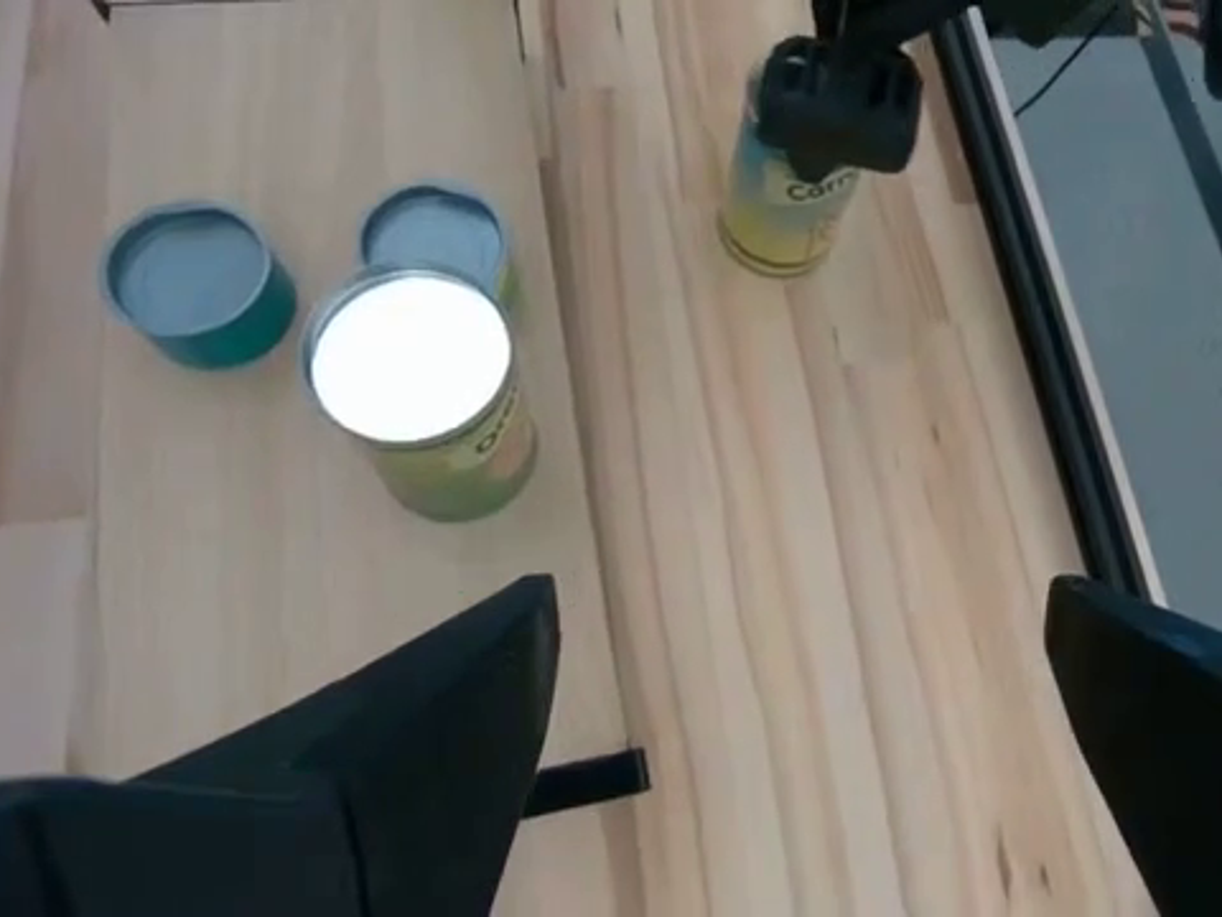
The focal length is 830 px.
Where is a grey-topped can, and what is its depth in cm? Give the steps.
Location: (197, 284)
Edge pixels: (154, 342), (248, 222)
Size in pixels = √((248 − 154)² + (342 − 222)²) = 152 px
True size ≈ 6.6 cm
Distance from the camera = focal length × true size ÷ size in pixels = 830 × 6.6 ÷ 152 = 36.0 cm
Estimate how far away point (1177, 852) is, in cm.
8.1
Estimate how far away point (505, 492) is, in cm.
34.8
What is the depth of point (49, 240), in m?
0.412
